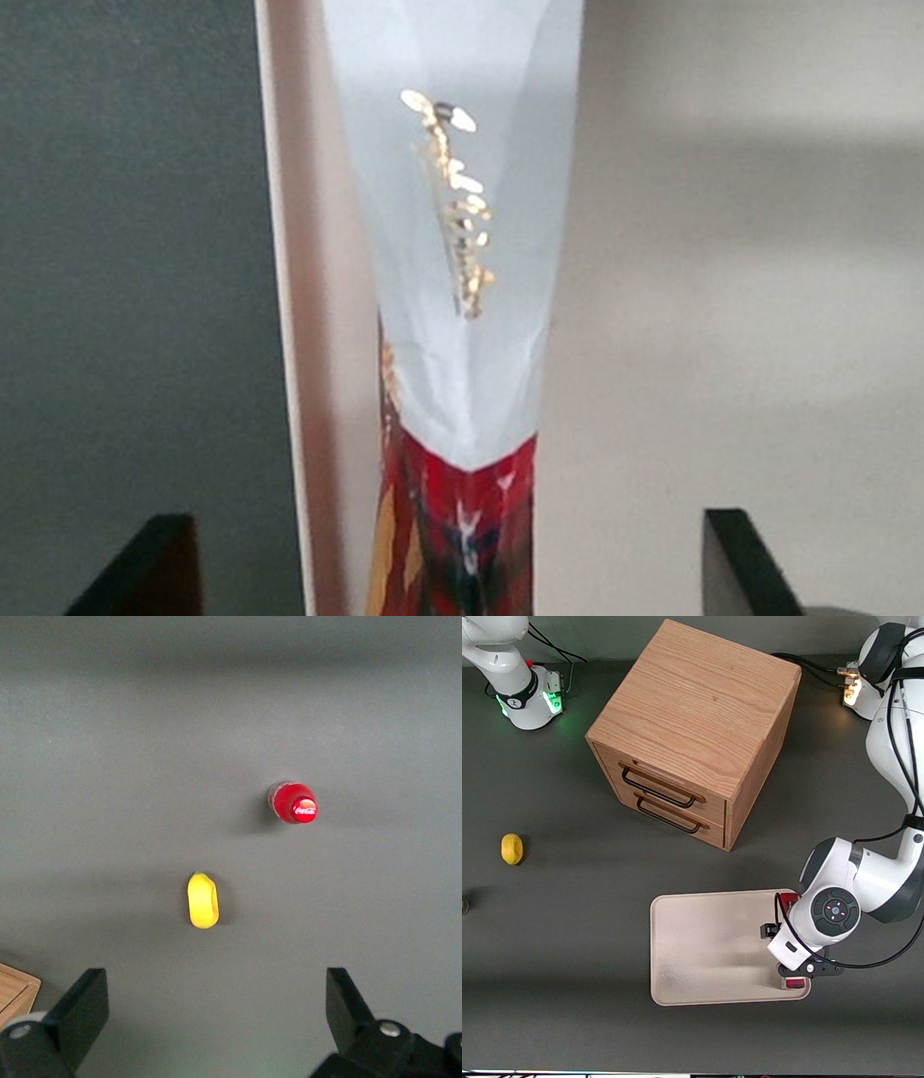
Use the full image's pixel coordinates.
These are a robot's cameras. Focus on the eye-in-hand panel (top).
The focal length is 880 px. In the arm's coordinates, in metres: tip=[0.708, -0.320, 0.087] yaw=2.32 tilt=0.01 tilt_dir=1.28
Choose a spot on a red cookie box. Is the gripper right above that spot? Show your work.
Red cookie box: pixel (458, 138)
Spot straight below the gripper: (444, 521)
Error right in the image ≈ 0.007 m
Error up in the image ≈ 0.073 m
Image right, in the arm's axes = (cos(yaw), sin(yaw)) = (cos(2.32), sin(2.32)) = (-0.681, 0.732)
Image up, in the arm's axes = (-sin(yaw), cos(yaw)) = (-0.732, -0.681)
Move = error right × image right + error up × image up = 0.007 × (-0.681, 0.732) + 0.073 × (-0.732, -0.681) = (-0.058, -0.045) m
Goal = tip + move = (0.708, -0.320) + (-0.058, -0.045) = (0.650, -0.365) m
Distance to move = √((-0.058)² + (-0.045)²) = 0.073 m
Lined up (within 0.02 m)? 0.073 ≥ 0.02, so no
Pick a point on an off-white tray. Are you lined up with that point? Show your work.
Off-white tray: pixel (911, 251)
Spot straight below the gripper: (444, 521)
Error right in the image ≈ 0.120 m
Error up in the image ≈ 0.035 m
Image right, in the arm's axes = (cos(yaw), sin(yaw)) = (cos(2.32), sin(2.32)) = (-0.681, 0.732)
Image up, in the arm's axes = (-sin(yaw), cos(yaw)) = (-0.732, -0.681)
Move = error right × image right + error up × image up = 0.120 × (-0.681, 0.732) + 0.035 × (-0.732, -0.681) = (-0.107, 0.064) m
Goal = tip + move = (0.708, -0.320) + (-0.107, 0.064) = (0.601, -0.256) m
Distance to move = √((-0.107)² + 0.064²) = 0.125 m
Lined up (within 0.02 m)? 0.125 ≥ 0.02, so no
